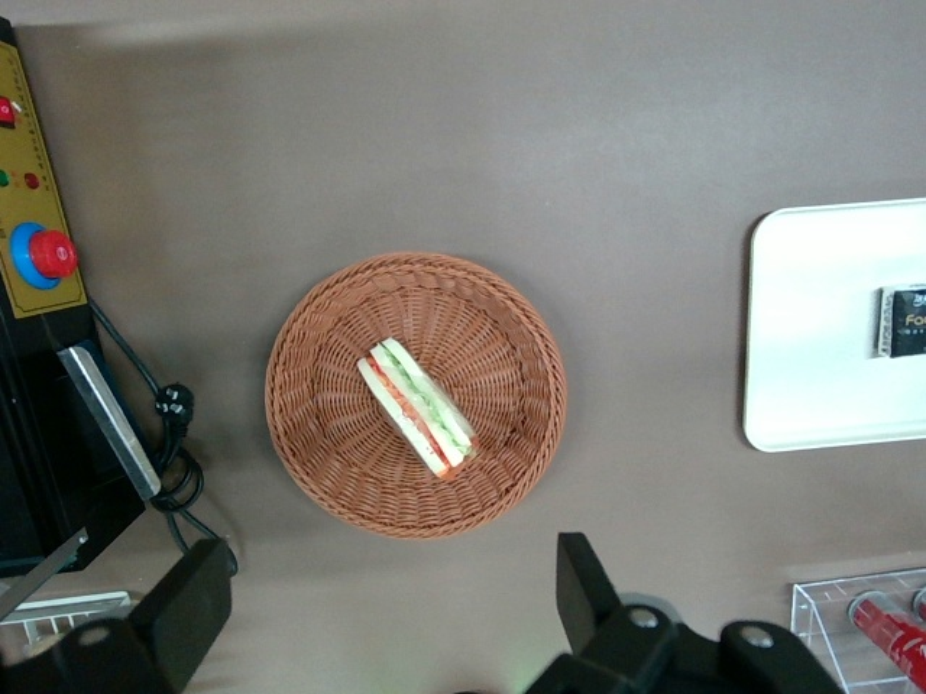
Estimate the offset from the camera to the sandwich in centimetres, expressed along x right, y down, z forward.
(-3.7, 5.6, 51.2)
